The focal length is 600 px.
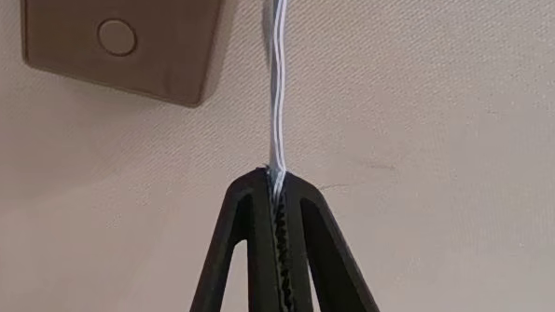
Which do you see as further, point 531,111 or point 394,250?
point 394,250

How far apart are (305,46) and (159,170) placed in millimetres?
83

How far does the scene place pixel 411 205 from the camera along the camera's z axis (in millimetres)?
251

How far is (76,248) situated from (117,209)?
0.132 feet

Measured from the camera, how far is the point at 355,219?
258 millimetres

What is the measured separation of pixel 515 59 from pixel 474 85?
0.015 meters

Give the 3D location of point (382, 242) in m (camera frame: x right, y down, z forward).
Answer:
(0.045, 0.038, 0.264)

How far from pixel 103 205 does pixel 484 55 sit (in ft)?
0.556

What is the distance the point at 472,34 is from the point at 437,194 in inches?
2.62

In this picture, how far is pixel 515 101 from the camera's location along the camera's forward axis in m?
0.218

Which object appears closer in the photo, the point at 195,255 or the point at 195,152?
the point at 195,152

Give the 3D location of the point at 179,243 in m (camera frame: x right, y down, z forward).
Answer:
(-0.047, 0.042, 0.278)

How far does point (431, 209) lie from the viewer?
250 millimetres

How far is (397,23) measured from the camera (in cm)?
20.8

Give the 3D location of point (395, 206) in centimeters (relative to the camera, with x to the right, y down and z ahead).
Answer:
(4.8, 2.1, 25.2)

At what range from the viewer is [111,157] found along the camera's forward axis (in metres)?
0.253

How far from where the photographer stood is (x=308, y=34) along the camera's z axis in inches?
8.49

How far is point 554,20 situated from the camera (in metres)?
0.201

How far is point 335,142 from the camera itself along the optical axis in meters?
0.237

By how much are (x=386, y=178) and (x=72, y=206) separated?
143 millimetres
